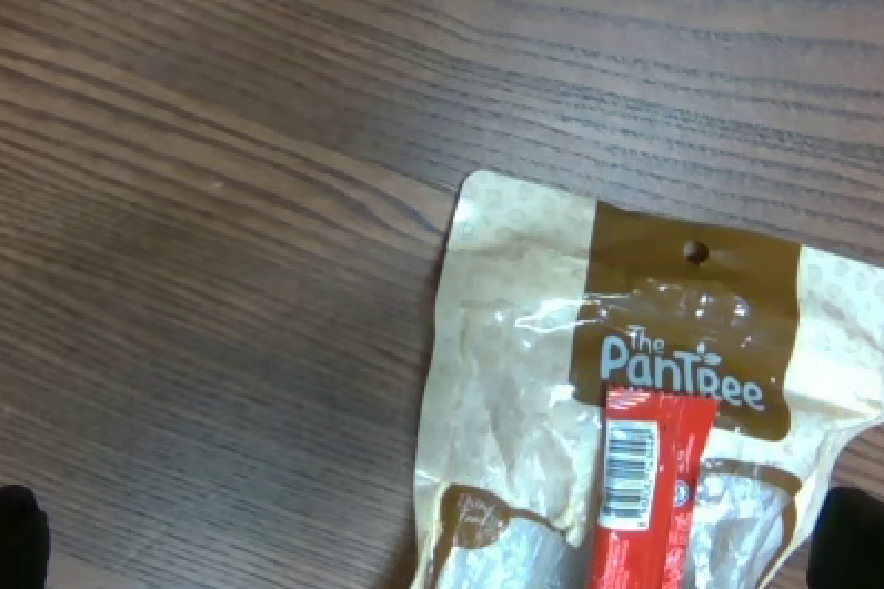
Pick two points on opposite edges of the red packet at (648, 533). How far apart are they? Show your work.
True size ≈ 2.7 cm
Opposite edges: (598, 528), (686, 538)
Apparent size = √((686 − 598)² + (538 − 528)²) = 89 px
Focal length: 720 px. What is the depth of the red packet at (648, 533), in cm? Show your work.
Distance = focal length × true size ÷ apparent size = 720 × 2.7 ÷ 89 = 21.8 cm
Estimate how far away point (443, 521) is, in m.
0.237
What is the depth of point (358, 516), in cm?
24.7
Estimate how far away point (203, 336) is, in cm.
23.7
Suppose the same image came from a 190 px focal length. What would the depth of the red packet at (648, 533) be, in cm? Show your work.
Distance = focal length × true size ÷ apparent size = 190 × 2.7 ÷ 89 = 5.8 cm
